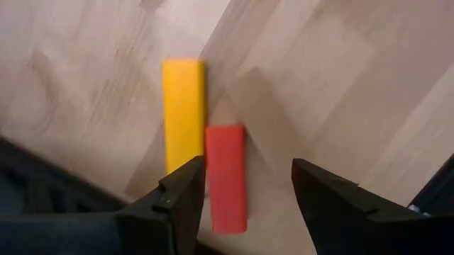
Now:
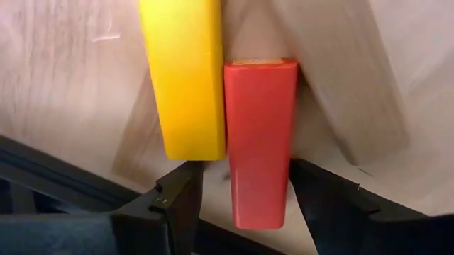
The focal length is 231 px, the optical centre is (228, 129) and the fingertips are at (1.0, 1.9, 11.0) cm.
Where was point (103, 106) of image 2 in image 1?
[127, 149]
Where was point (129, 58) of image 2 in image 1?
[150, 120]
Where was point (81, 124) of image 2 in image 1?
[110, 159]
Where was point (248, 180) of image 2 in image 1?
[221, 199]
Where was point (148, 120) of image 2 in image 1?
[154, 159]
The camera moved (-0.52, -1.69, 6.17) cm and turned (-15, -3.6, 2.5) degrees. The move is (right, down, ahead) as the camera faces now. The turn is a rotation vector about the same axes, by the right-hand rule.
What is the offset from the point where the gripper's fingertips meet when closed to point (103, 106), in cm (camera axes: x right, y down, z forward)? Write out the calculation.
Match in image 1: (127, 149)
Lens distortion: small
Without the rotation = (127, 149) rotated by (15, 3.6, -2.5) degrees = (143, 92)
Disparity in x = 143 - 103 = 40 px
Pixels from centre = 143 - 228 = -85 px
Depth = (focal length * move right - pixels from centre * move ahead) / disparity = (231 * (-0.52) - (-85) * 6.17) / 40 = (-120.12 - (-524.45)) / 40 = 404.33 / 40 = 10.1 cm
Right of the camera = (x - centre x) * depth / focal length = (103 - 228) * 10.1 / 231 = -5.5 cm
Down from the camera = (y - centre y) * depth / focal length = (106 - 129) * 10.1 / 231 = -1.0 cm
Offset = (right, down, depth) - fingertips = (-5.5, -1.0, 10.1) - (1.0, 1.9, 11.0) = (-6.5, -2.9, -0.9) cm
Is that point where the fingertips would close? no
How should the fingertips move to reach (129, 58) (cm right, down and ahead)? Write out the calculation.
Match in image 1: (150, 120)
Lens distortion: small
Without the rotation = (150, 120) rotated by (15, 3.6, -2.5) degrees = (161, 61)
Disparity in x = 161 - 129 = 32 px
Pixels from centre = 161 - 228 = -67 px
Depth = (focal length * move right - pixels from centre * move ahead) / disparity = (231 * (-0.52) - (-67) * 6.17) / 32 = (-120.12 - (-413.39)) / 32 = 293.27 / 32 = 9.2 cm
Right of the camera = (x - centre x) * depth / focal length = (129 - 228) * 9.2 / 231 = -3.9 cm
Down from the camera = (y - centre y) * depth / focal length = (58 - 129) * 9.2 / 231 = -2.8 cm
Offset = (right, down, depth) - fingertips = (-3.9, -2.8, 9.2) - (1.0, 1.9, 11.0) = (-4.9, -4.7, -1.8) cm
Is that point where the fingertips would close? no
